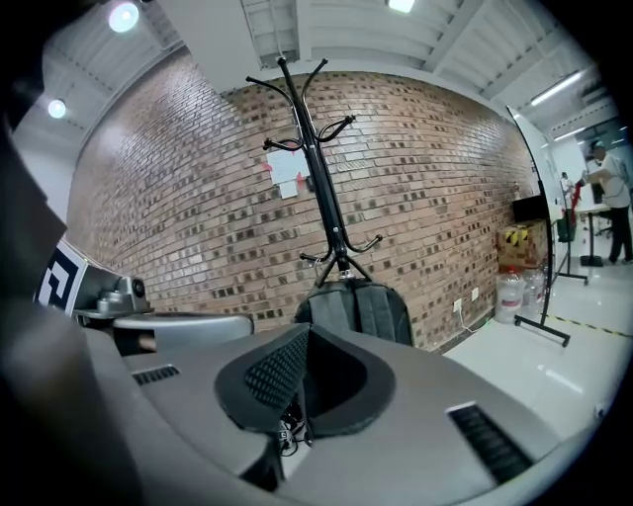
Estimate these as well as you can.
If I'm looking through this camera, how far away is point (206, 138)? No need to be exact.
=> 72 centimetres.
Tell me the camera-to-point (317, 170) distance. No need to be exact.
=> 37 centimetres.
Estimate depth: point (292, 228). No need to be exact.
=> 77 centimetres.
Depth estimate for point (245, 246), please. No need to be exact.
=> 76 centimetres.
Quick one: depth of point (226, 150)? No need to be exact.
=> 73 centimetres.
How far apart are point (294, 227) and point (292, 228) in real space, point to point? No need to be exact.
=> 1 centimetre.
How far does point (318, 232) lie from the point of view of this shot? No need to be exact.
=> 77 centimetres.
